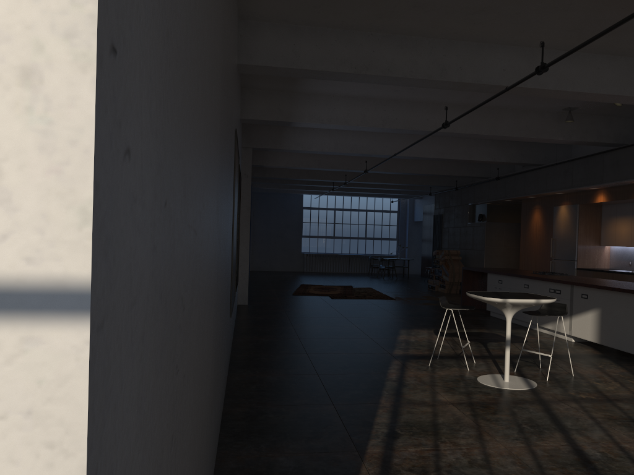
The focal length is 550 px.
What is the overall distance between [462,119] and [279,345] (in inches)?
205

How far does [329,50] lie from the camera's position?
21.1ft

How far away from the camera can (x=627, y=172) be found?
9787 mm

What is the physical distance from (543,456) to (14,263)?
402cm

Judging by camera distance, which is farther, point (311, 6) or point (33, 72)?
point (311, 6)

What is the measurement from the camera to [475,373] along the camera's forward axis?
632cm

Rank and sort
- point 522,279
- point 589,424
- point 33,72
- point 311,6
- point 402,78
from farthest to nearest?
1. point 522,279
2. point 402,78
3. point 311,6
4. point 589,424
5. point 33,72

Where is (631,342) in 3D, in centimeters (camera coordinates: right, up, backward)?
(384, -124, -724)

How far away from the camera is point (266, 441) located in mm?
4001

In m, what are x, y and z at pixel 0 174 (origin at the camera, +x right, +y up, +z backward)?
(-0.36, 0.08, -0.57)

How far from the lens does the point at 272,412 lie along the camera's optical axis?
184 inches

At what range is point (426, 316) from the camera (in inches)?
438

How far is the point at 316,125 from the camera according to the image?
9.48 metres

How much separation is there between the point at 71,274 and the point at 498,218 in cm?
1601

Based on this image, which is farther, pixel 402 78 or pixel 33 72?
pixel 402 78

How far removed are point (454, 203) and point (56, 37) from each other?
17906 millimetres

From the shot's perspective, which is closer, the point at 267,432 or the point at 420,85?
the point at 267,432

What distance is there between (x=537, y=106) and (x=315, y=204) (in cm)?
1651

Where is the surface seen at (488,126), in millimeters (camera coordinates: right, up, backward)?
(2668, 2215, -9861)

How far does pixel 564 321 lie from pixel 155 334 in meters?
8.74

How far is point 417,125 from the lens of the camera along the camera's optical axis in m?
9.64

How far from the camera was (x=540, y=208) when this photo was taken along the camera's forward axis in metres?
13.6

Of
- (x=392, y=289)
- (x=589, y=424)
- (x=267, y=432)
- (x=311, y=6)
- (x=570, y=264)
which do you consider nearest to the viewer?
(x=267, y=432)
